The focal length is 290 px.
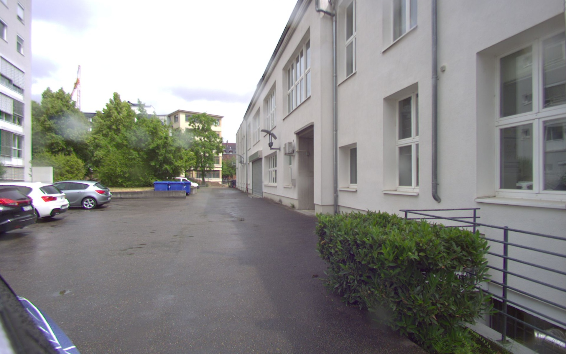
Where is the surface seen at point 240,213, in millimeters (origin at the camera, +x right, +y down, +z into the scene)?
(-1734, 1639, 13201)

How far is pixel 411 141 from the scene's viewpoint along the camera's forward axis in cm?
720

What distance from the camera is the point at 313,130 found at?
11.7 meters

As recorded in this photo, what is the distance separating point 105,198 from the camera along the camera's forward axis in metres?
15.9

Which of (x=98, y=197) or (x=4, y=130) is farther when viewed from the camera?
(x=4, y=130)

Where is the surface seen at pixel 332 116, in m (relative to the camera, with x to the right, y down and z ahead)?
(1.93, -2.08, 10.58)

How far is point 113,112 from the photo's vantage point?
43307mm

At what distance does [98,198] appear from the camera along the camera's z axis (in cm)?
1552

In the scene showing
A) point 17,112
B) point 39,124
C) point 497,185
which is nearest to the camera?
point 497,185

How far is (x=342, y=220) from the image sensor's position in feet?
33.0

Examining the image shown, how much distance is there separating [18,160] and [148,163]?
459 inches

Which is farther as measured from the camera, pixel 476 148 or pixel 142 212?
pixel 142 212

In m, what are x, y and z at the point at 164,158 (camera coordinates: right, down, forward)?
(-11.84, -1.77, 30.44)

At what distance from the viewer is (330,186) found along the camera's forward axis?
416 inches

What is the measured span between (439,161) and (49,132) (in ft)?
152

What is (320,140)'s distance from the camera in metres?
10.5

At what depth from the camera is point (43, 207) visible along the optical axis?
413 inches

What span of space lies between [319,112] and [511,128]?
6142 mm

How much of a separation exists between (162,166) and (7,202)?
23.4 meters

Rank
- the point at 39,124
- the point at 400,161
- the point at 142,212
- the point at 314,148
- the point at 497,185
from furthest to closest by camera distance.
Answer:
the point at 39,124
the point at 142,212
the point at 314,148
the point at 400,161
the point at 497,185

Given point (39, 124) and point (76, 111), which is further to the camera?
point (76, 111)

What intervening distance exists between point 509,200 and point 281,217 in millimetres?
7802

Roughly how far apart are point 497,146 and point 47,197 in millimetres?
13427
